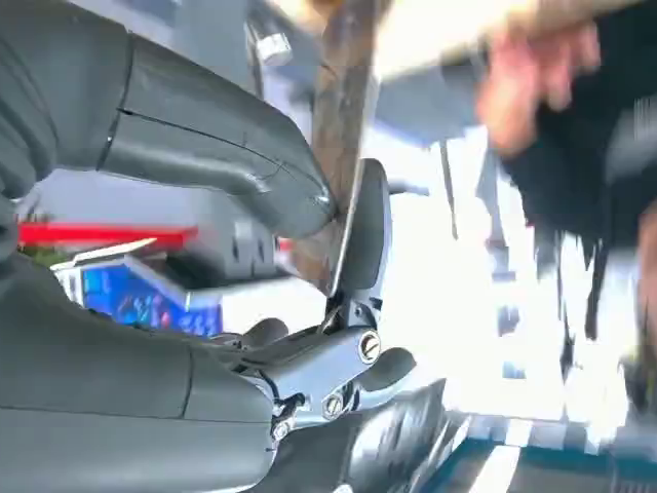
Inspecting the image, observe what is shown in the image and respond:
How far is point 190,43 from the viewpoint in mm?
1247

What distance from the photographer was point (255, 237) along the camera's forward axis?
1283 mm

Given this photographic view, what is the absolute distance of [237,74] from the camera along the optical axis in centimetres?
136.6

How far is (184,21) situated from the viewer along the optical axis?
49.49 inches
